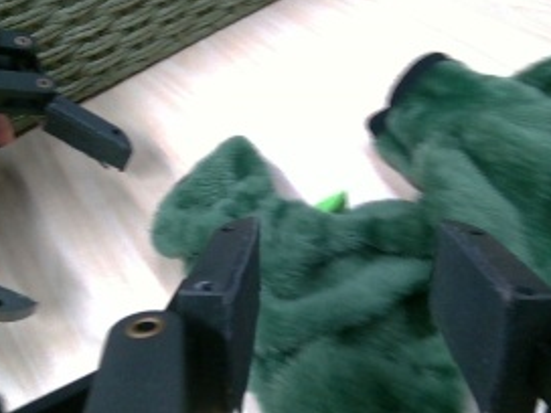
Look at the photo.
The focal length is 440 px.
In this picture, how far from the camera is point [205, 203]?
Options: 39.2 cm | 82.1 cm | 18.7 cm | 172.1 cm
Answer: 18.7 cm
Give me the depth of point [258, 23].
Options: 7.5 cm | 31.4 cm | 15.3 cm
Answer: 31.4 cm
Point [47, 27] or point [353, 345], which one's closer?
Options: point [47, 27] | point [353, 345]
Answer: point [353, 345]
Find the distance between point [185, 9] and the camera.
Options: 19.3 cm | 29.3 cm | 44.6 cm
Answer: 29.3 cm
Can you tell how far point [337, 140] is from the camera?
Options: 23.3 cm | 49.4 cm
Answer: 23.3 cm
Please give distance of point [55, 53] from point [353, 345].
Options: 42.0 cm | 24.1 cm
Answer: 24.1 cm
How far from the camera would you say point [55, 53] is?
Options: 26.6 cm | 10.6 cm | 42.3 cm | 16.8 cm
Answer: 26.6 cm
